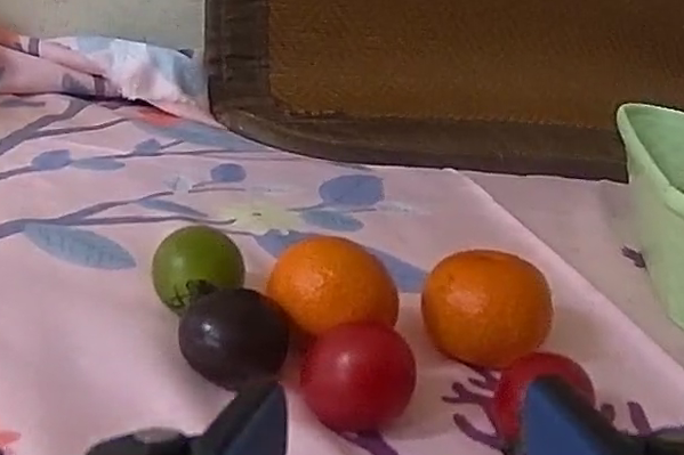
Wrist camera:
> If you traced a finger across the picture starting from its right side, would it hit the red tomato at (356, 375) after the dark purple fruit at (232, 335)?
no
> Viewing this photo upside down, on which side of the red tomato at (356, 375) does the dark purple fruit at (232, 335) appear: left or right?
right
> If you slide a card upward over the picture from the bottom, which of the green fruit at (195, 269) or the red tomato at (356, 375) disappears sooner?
the red tomato
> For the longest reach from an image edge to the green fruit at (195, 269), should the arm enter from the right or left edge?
right
